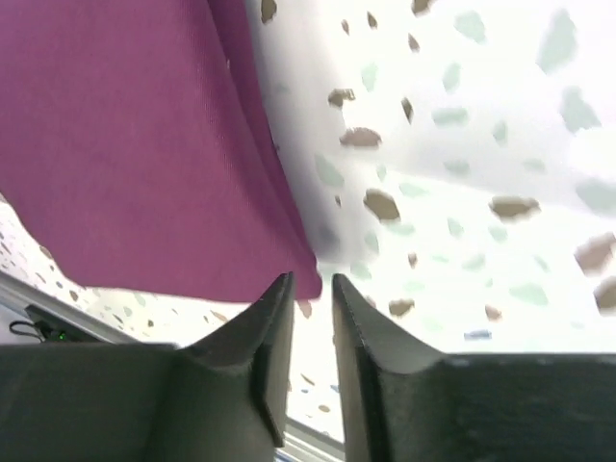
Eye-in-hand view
How much more distant than the spot at pixel <519, 260> is the spot at pixel <104, 297>?
(A) 25.5 centimetres
(B) 37.3 centimetres
Answer: A
How much more distant than the spot at pixel <320, 94> is the spot at pixel <500, 341>?
(A) 1.4 centimetres
(B) 0.3 centimetres
(C) 3.1 centimetres
(D) 0.6 centimetres
Answer: C
How much more distant than the spot at pixel <391, 91> is the spot at pixel <395, 267>?
(A) 5.2 centimetres
(B) 21.9 centimetres
(C) 44.9 centimetres
(D) 10.6 centimetres
Answer: A
Camera distance of the spot at pixel <483, 126>?
(A) 7.7 centimetres
(B) 15.7 centimetres
(C) 22.5 centimetres
(D) 11.0 centimetres
Answer: B
